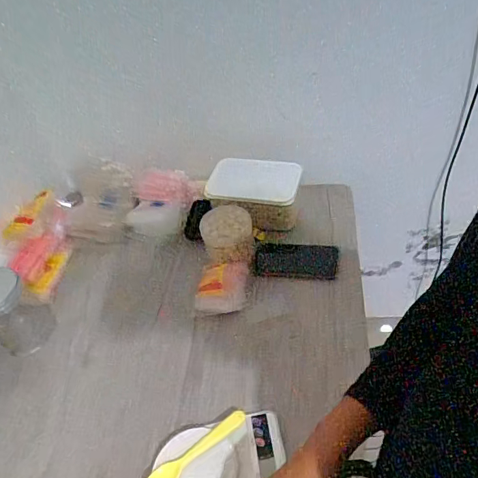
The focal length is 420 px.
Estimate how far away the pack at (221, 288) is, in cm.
75.7
